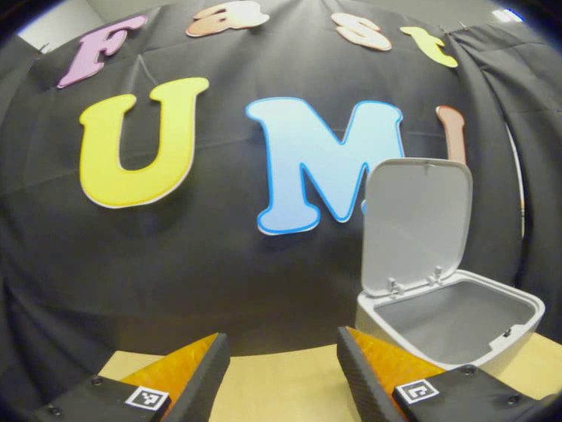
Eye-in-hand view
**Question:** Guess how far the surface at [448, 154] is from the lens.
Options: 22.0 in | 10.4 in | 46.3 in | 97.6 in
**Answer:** 22.0 in

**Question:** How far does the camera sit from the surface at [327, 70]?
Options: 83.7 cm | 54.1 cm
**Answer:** 54.1 cm

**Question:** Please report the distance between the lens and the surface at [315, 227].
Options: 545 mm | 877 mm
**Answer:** 545 mm

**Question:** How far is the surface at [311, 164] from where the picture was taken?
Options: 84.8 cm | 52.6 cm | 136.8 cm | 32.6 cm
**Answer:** 52.6 cm

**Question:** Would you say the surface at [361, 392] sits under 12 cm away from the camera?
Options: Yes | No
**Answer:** Yes

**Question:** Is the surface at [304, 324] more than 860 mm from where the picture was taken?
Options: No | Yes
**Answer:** No

